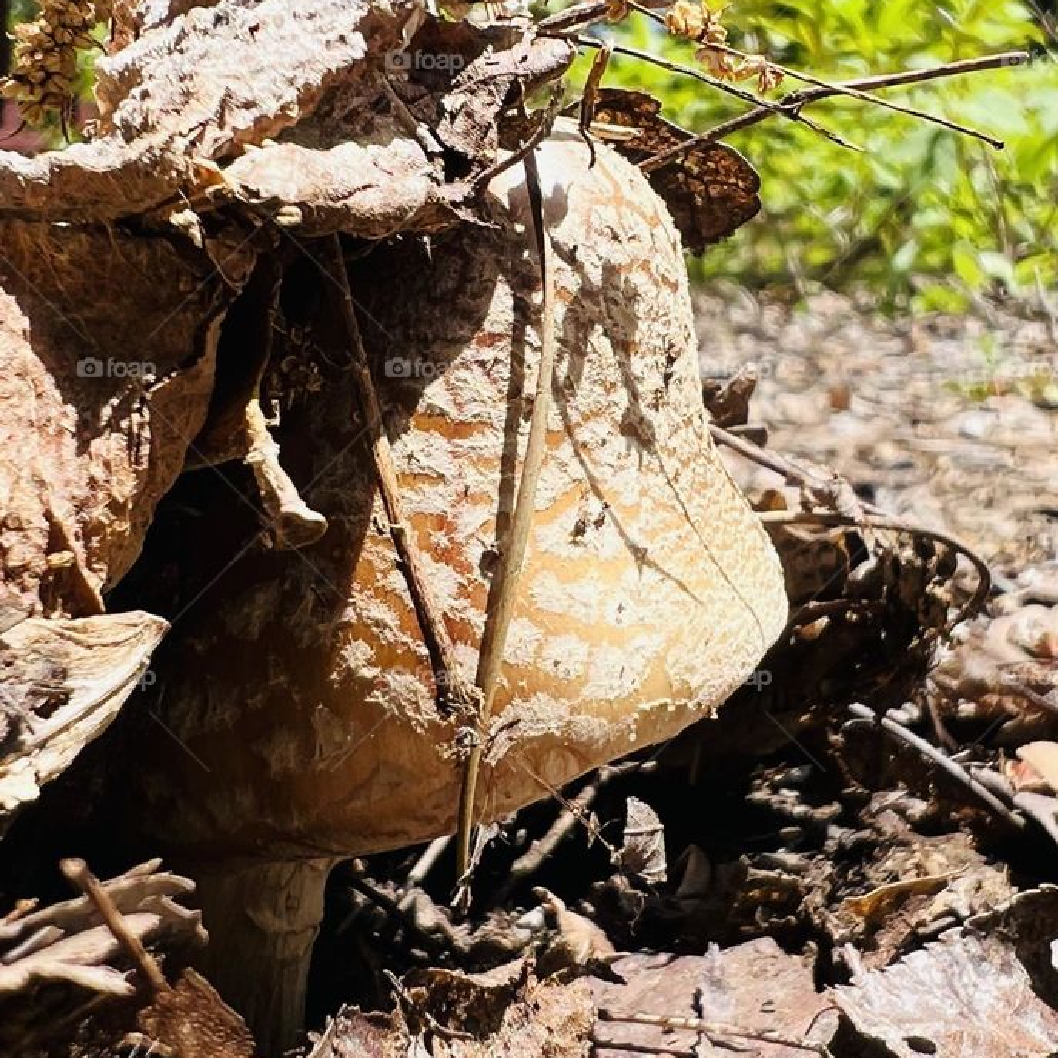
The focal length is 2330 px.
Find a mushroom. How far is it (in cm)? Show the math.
Location: (345, 607)
Endpoints: (211, 969), (661, 205)
Apparent size = sqrt((661 - 211)**2 + (969 - 205)**2) = 887 px
Physical size ~ 9.3 cm
Distance from the camera = focal length * physical size / apparent size = 2330 * 9.3 / 887 = 24.4 cm
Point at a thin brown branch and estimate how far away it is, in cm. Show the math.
Location: (515, 538)
Endpoints: (462, 875), (533, 159)
Apparent size = sqrt((533 - 462)**2 + (875 - 159)**2) = 720 px
Physical size ~ 7.5 cm
Distance from the camera = focal length * physical size / apparent size = 2330 * 7.5 / 720 = 24.3 cm
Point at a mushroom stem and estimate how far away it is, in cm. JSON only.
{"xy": [262, 940], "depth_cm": 24.4}
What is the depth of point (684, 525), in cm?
26.0
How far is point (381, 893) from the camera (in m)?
0.271
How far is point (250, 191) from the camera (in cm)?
22.3
